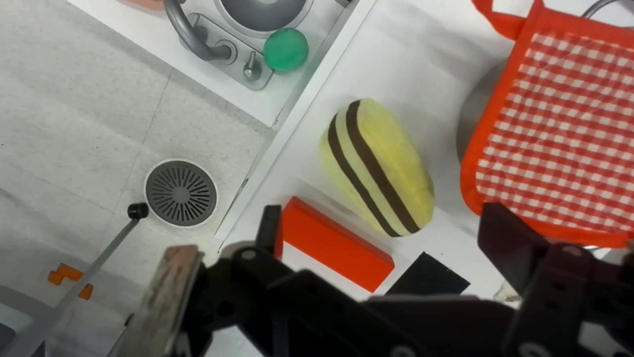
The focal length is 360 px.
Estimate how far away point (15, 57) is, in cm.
106.6
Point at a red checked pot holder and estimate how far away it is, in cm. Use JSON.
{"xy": [559, 133], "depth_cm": 19.2}
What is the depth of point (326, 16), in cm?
57.5
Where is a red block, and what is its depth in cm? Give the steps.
Pixel: (337, 243)
Edge pixels: (322, 264), (345, 228)
Size in pixels = √((345 − 322)² + (264 − 228)²) = 43 px
Physical size ≈ 3.2 cm
Distance = focal length × physical size / size in pixels = 360 × 3.2 / 43 = 26.8 cm
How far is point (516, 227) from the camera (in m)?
0.133
